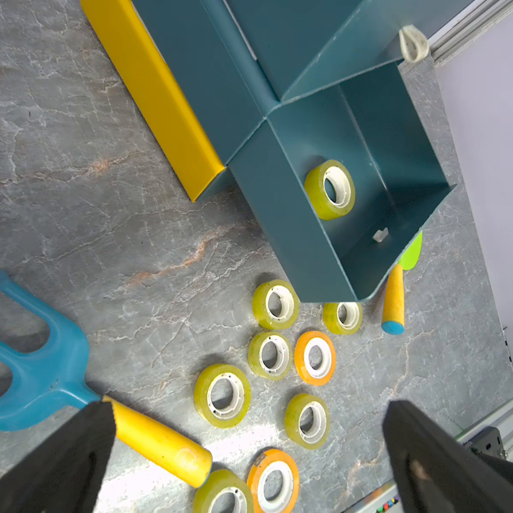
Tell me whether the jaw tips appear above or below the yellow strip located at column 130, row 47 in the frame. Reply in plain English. In the frame, the jaw tips are below the yellow strip located at column 130, row 47.
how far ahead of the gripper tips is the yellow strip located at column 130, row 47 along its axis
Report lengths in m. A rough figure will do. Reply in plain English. Along the gripper's pointing direction, the yellow strip located at column 130, row 47 lies ahead of the fingertips by 0.22 metres.
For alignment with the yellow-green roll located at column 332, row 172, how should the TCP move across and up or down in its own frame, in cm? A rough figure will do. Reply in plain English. The alignment correction needed for the yellow-green roll located at column 332, row 172 in the tool frame is 8 centimetres to the right and 3 centimetres up.
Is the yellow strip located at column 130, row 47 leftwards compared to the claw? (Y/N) Y
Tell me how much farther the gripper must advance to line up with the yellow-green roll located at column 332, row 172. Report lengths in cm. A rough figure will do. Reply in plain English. Projected onto the approach axis, the distance from the fingertips to the yellow-green roll located at column 332, row 172 comes to 20 centimetres.
